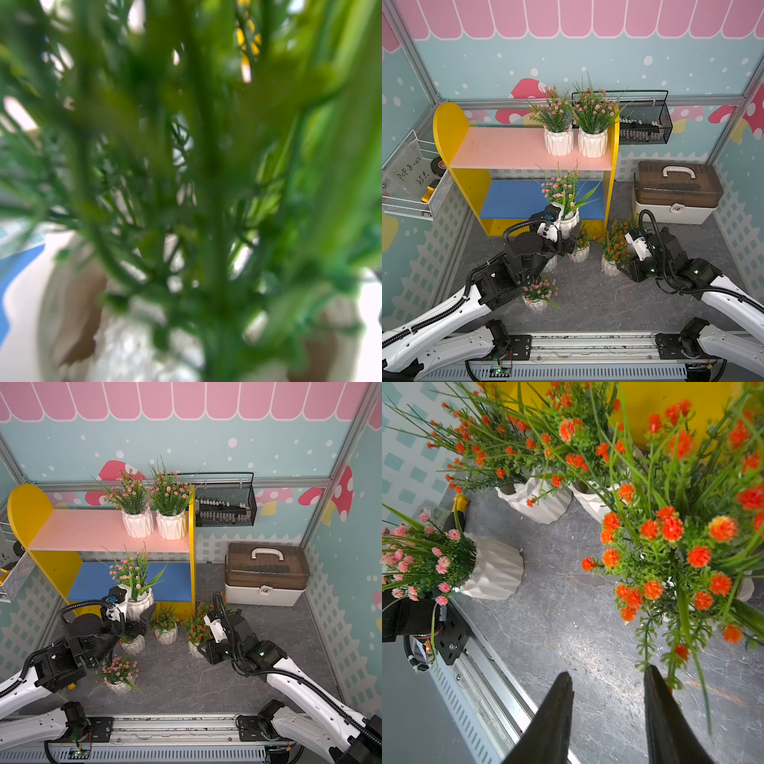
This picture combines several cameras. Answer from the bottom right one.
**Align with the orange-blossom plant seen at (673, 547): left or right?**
right

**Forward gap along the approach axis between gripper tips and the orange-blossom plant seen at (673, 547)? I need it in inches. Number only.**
1.2

